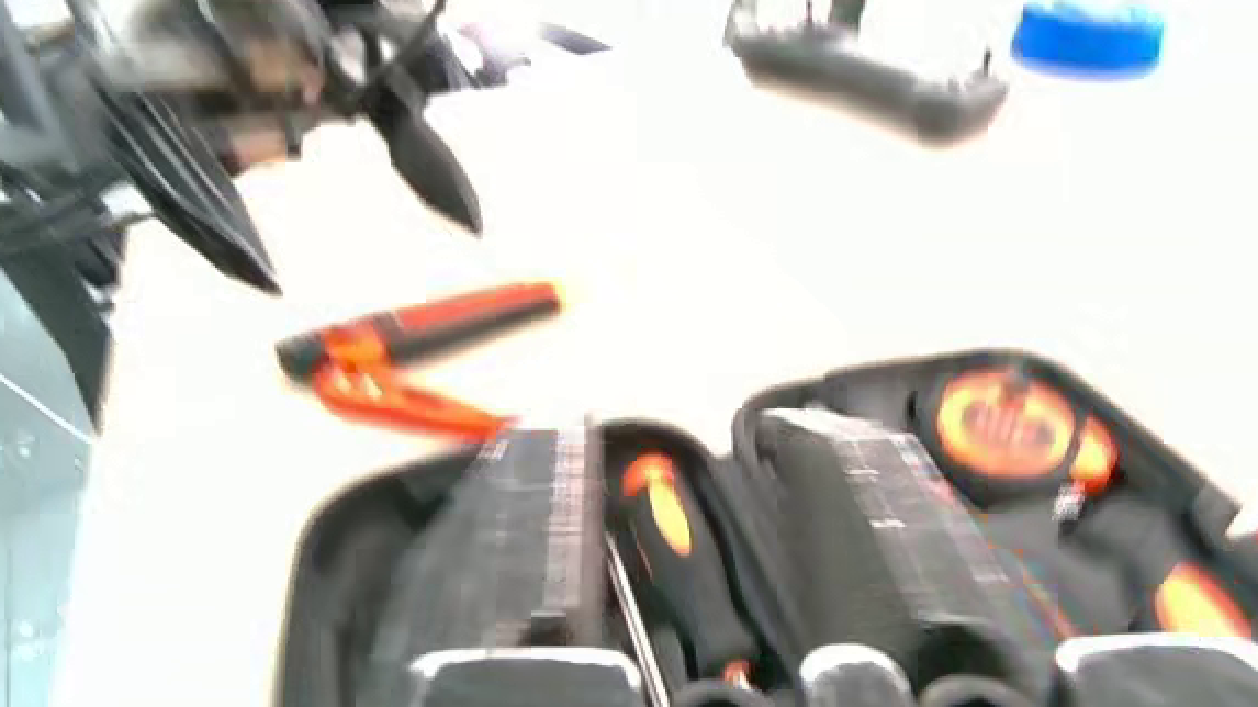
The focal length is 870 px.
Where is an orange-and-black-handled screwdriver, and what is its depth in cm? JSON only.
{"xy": [668, 530], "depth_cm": 27.9}
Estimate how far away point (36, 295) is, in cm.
104.3
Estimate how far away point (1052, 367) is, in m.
0.326
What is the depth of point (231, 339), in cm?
43.6
